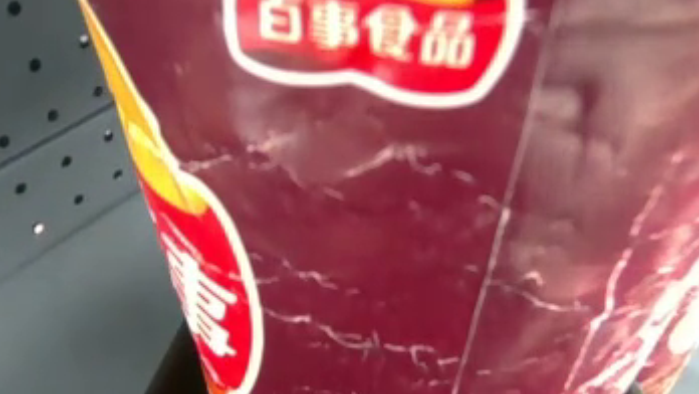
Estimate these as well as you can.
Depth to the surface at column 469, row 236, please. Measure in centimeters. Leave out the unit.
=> 4.5
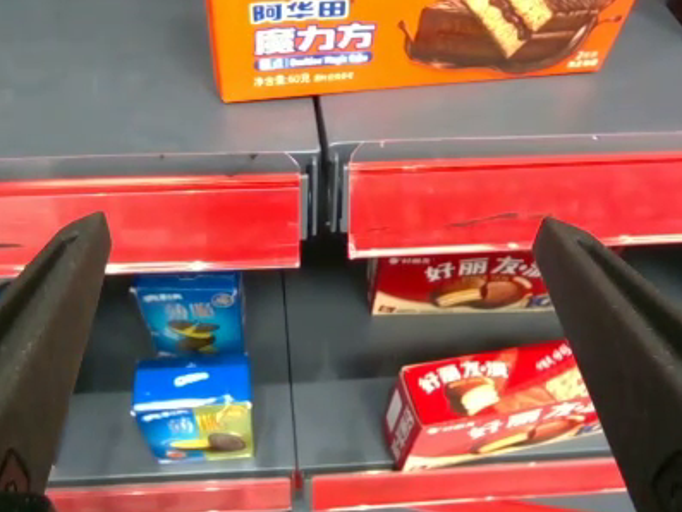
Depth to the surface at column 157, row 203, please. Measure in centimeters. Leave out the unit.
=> 21.7
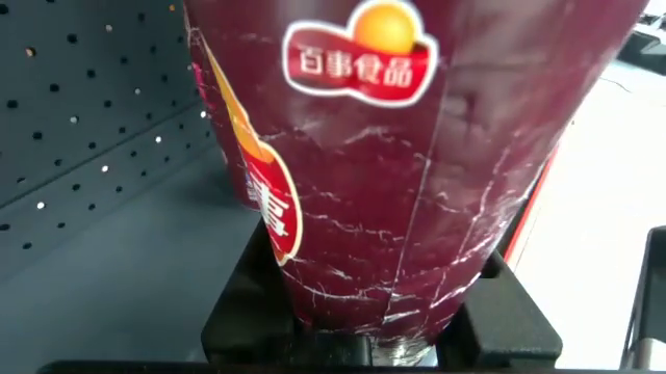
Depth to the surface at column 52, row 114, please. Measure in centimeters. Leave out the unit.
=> 22.4
